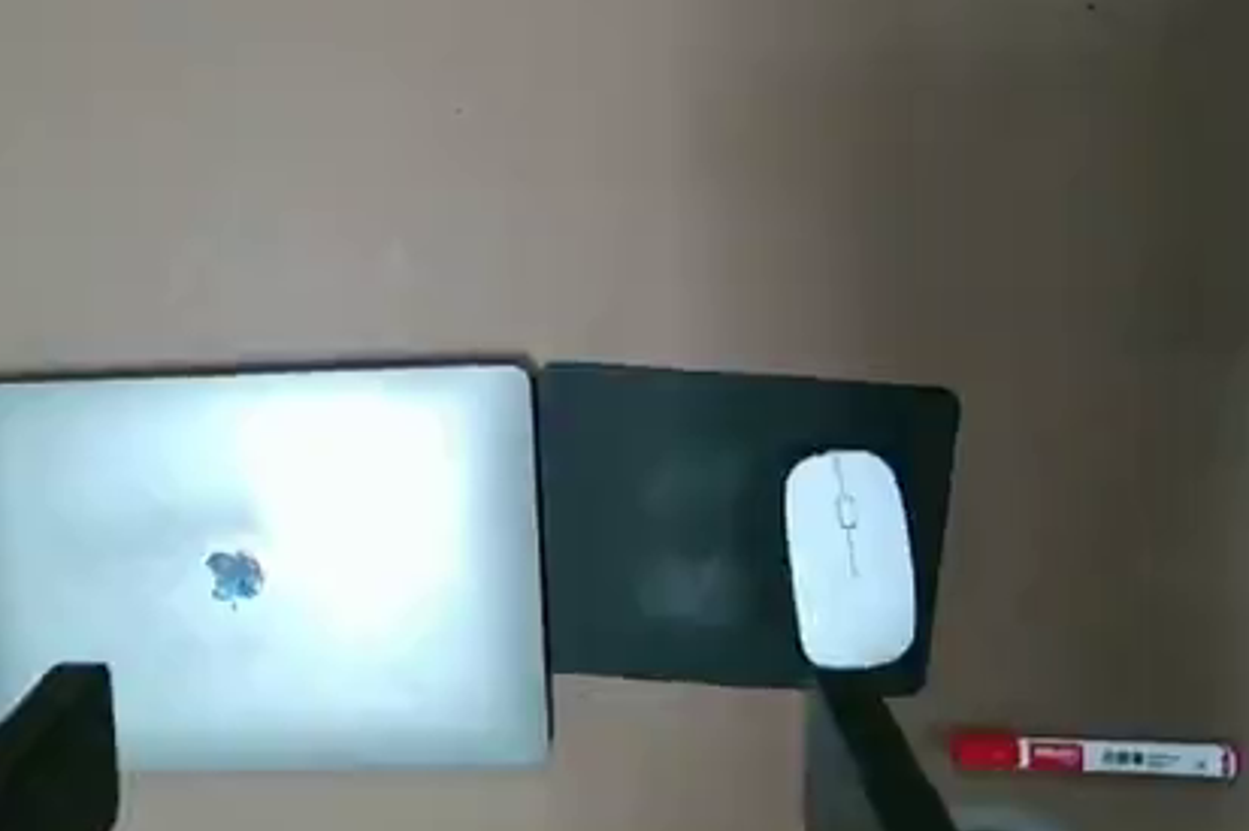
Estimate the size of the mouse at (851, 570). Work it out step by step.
Physical span ~ 10.8 cm
Endpoints: (836, 453), (864, 665)
Span in pixels = sqrt((864 - 836)**2 + (665 - 453)**2) = 214 px
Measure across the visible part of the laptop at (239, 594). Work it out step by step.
Physical span ~ 20.9 cm
Endpoints: (232, 376), (246, 769)
Span in pixels = sqrt((246 - 232)**2 + (769 - 376)**2) = 393 px
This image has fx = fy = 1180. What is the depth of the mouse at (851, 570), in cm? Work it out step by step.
Depth = focal length * physical span / span in pixels = 1180 * 10.8 / 214 = 59.6 cm
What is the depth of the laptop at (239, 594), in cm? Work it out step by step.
Depth = focal length * physical span / span in pixels = 1180 * 20.9 / 393 = 62.8 cm
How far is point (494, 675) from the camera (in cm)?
59.7
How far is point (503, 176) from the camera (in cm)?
57.0
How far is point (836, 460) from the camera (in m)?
0.569
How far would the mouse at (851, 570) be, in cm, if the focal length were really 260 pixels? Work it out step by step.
Depth = focal length * physical span / span in pixels = 260 * 10.8 / 214 = 13.1 cm
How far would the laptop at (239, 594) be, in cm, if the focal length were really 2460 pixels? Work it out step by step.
Depth = focal length * physical span / span in pixels = 2460 * 20.9 / 393 = 130.8 cm
